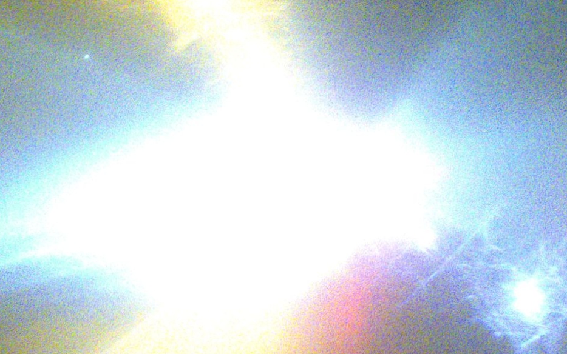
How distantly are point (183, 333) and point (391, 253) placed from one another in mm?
17509

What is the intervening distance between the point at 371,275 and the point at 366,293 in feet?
1.07

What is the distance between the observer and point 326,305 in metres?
37.0

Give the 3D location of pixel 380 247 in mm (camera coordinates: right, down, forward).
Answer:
(1747, 1254, 37228)

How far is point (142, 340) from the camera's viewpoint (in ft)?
63.0

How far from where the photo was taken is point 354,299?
122 ft

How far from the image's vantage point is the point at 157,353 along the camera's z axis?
1782 centimetres

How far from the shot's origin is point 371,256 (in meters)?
37.2

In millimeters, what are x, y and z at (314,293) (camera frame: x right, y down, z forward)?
(556, 2060, 37051)

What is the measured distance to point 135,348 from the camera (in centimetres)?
1833

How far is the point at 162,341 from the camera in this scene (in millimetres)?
18684

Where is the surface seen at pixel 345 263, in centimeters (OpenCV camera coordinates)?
(111, 153, 3718)

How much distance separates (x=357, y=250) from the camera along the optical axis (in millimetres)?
37254

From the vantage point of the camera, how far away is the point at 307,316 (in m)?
37.3
